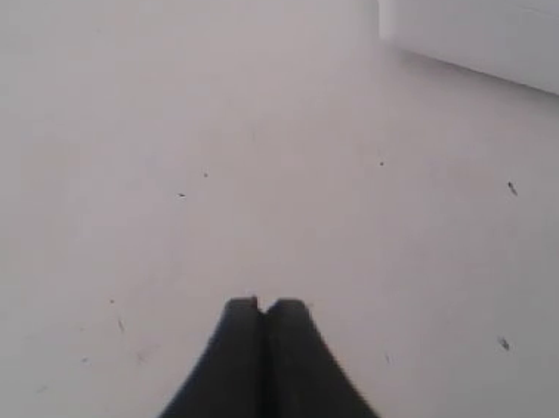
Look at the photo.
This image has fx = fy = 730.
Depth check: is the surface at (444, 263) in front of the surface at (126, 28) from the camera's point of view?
Yes.
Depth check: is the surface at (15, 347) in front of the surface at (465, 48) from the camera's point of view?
Yes.
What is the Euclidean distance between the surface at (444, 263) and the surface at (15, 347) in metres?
0.165
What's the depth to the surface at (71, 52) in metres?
0.414
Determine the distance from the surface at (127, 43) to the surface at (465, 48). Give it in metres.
0.192
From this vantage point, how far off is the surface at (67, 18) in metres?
0.442
